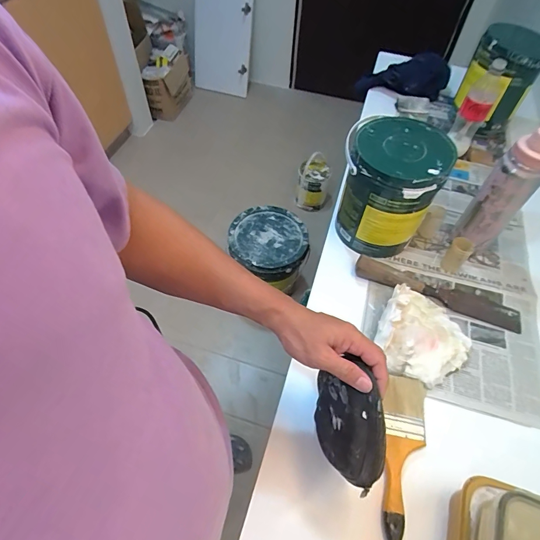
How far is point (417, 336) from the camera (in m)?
0.599
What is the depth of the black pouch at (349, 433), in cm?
46.4
